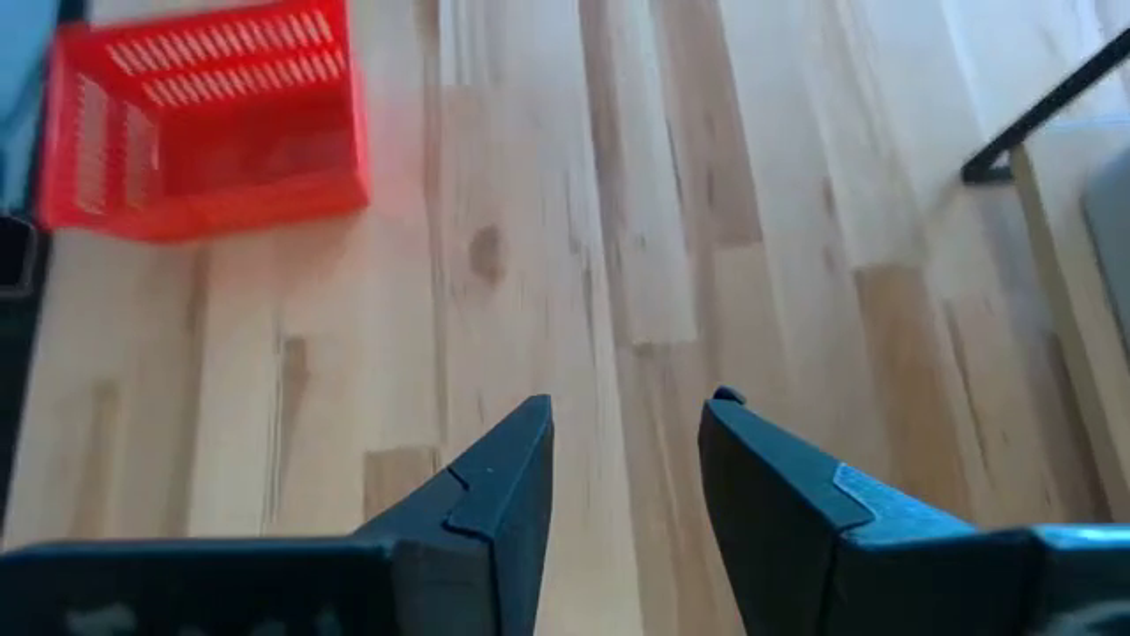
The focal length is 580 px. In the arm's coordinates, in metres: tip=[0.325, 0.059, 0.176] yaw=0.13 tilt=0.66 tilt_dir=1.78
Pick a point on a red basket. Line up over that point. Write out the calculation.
Red basket: pixel (202, 122)
Where the gripper would land: (615, 468)
Offset right in the image ≈ -0.247 m
Offset up in the image ≈ 0.201 m
Image right, in the arm's axes = (cos(yaw), sin(yaw)) = (cos(0.13), sin(0.13)) = (0.992, 0.130)
Image up, in the arm's axes = (-sin(yaw), cos(yaw)) = (-0.130, 0.992)
Move = offset right · image right + offset up · image up = -0.247 · (0.992, 0.130) + 0.201 · (-0.130, 0.992) = (-0.271, 0.167) m
Target = tip + move = (0.325, 0.059) + (-0.271, 0.167) = (0.054, 0.226) m
Distance to move = √((-0.271)² + 0.167²) = 0.318 m
Lined up already (within 0.02 m)? 0.318 ≥ 0.02, so no
